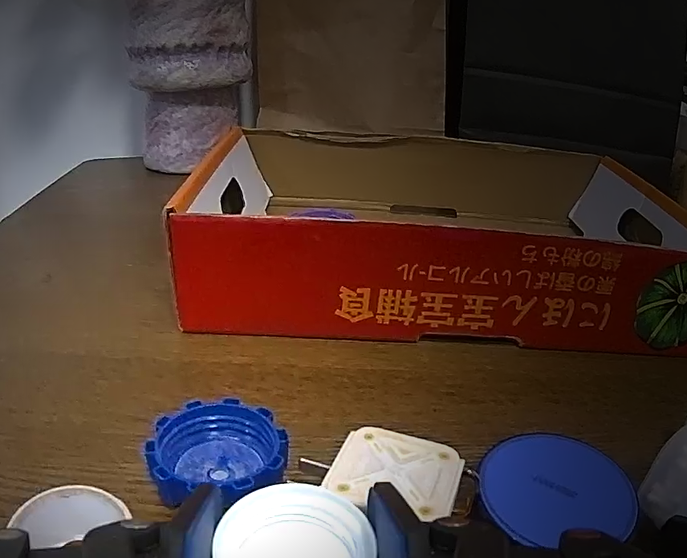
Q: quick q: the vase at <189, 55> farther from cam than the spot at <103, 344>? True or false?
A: True.
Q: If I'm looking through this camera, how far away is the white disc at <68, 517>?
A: Approximately 17.5 centimeters.
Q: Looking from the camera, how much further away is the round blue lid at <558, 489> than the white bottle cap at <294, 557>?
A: Approximately 8.3 centimeters.
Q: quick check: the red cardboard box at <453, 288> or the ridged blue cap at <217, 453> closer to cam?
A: The ridged blue cap.
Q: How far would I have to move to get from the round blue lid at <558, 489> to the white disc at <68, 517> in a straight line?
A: Approximately 17.8 centimeters.
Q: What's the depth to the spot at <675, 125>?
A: Approximately 58.7 centimeters.
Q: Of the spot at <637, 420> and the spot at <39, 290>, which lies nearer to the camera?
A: The spot at <637, 420>.
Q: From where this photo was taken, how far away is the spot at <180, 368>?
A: Approximately 29.8 centimeters.
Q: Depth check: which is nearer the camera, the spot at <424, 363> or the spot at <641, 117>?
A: The spot at <424, 363>.
